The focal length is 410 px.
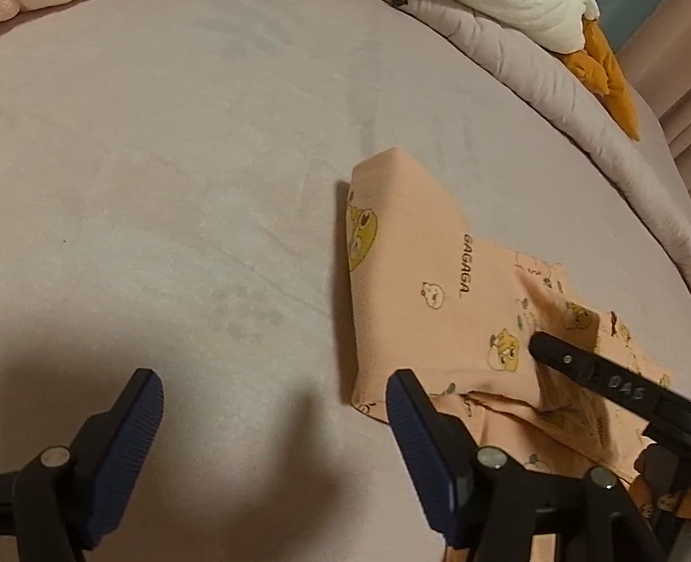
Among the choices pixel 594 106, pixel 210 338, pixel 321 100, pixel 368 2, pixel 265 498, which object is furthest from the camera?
pixel 594 106

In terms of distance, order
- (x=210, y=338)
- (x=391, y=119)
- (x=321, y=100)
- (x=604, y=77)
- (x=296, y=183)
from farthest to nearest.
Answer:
(x=604, y=77), (x=391, y=119), (x=321, y=100), (x=296, y=183), (x=210, y=338)

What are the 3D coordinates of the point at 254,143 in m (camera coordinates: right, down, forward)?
(-0.052, -0.080, 0.224)

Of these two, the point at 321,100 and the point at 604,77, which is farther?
the point at 604,77

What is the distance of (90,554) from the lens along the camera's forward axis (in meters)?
0.097

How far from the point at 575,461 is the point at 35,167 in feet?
1.218

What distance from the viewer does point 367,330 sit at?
171 mm

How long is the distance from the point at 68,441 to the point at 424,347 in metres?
0.150

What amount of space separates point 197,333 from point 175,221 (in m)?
0.056

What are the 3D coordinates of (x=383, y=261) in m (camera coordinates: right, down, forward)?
(0.017, -0.009, 0.182)

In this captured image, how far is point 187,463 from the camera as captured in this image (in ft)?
0.432

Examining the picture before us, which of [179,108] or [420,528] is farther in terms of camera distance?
[179,108]

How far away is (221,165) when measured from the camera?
0.672ft

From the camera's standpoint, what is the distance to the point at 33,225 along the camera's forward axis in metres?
0.138

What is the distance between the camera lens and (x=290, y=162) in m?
0.230

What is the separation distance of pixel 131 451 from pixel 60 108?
0.633ft

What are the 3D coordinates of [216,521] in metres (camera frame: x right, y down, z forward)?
(-0.044, 0.089, 0.126)

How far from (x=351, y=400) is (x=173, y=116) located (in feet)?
0.590

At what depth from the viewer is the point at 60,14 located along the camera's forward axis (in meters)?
0.199

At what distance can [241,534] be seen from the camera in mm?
128

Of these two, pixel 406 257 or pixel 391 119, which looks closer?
pixel 406 257

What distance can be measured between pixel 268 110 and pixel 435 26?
0.412 m

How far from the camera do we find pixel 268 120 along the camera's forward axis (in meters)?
0.240
